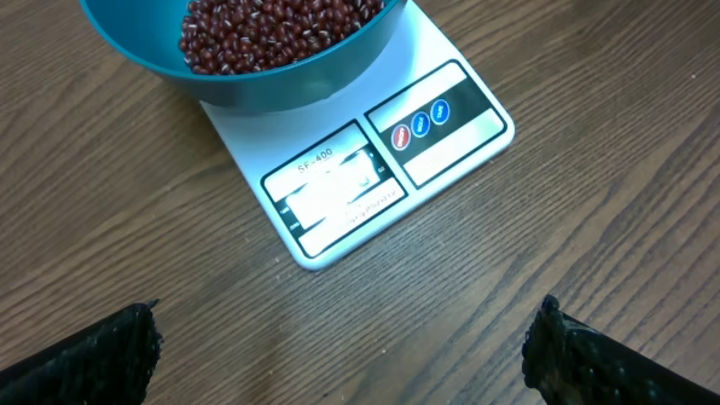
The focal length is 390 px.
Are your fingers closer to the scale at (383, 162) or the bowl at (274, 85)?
bowl
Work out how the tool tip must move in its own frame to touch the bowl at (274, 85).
left 31 mm, up 39 mm, forward 96 mm
